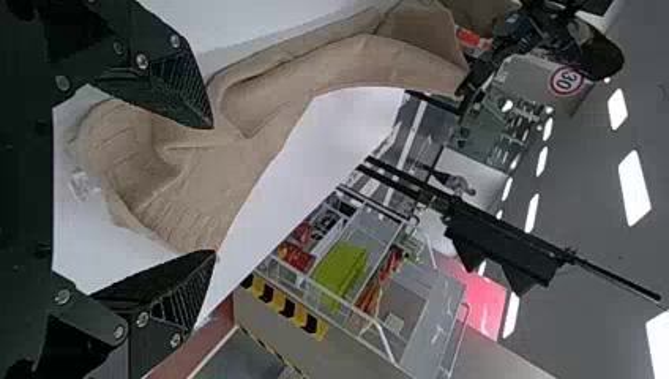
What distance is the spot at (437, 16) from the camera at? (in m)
0.640
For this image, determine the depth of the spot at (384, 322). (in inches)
92.4
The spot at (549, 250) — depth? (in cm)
218.3
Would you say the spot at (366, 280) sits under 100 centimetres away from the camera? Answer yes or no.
No
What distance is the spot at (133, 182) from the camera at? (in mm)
332
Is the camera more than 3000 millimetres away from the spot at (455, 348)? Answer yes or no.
No
